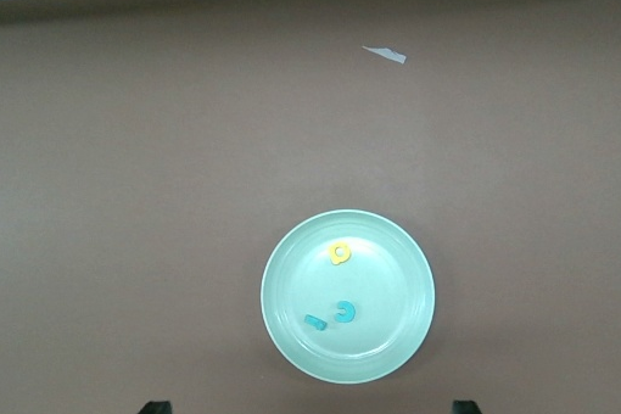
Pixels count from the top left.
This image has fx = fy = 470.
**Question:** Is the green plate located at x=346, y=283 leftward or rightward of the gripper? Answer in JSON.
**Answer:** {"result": "right"}

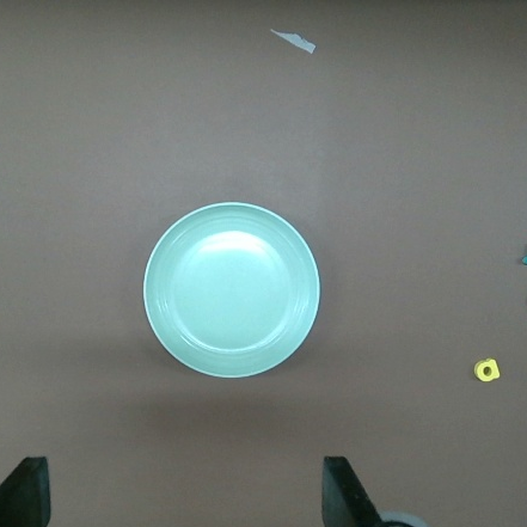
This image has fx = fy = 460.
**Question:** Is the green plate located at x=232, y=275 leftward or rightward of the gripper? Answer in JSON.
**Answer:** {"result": "right"}

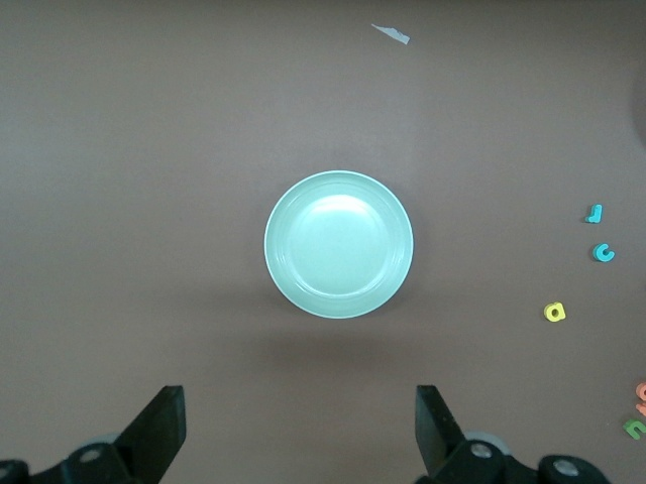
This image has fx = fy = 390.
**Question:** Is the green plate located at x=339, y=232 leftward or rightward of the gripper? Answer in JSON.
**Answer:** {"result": "right"}

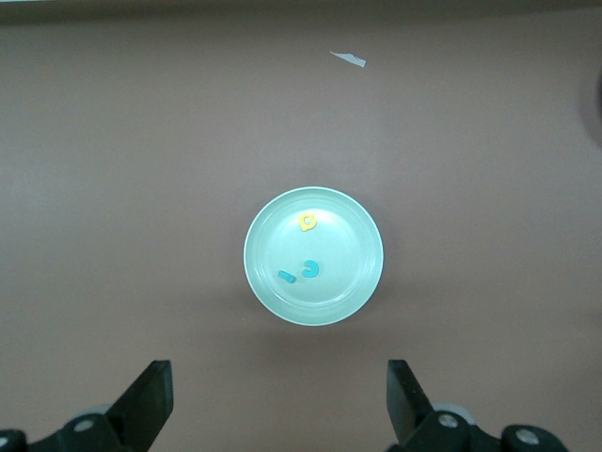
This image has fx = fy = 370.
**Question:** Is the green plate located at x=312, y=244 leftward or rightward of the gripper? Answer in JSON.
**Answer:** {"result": "right"}

